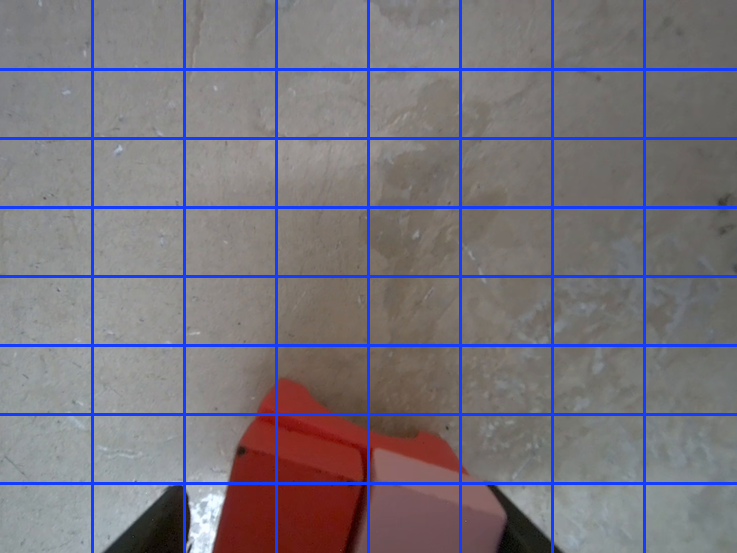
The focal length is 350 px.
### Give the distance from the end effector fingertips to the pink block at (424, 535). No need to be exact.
The pink block at (424, 535) sits 1 in from the gripper's fingertips.

